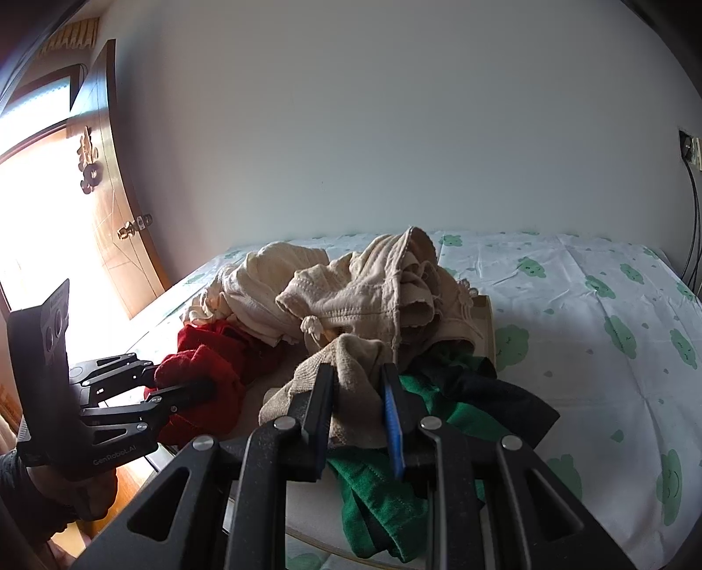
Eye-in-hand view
The photo places the surface at column 440, row 471 at a depth of six centimetres.
Of the two, the surface at column 288, row 375 and the surface at column 450, row 189, the one nearest the camera is the surface at column 288, row 375.
Measured from the camera, the surface at column 391, row 125 is forty-five centimetres away.
From the lens, the surface at column 391, row 534 is about nine centimetres away.
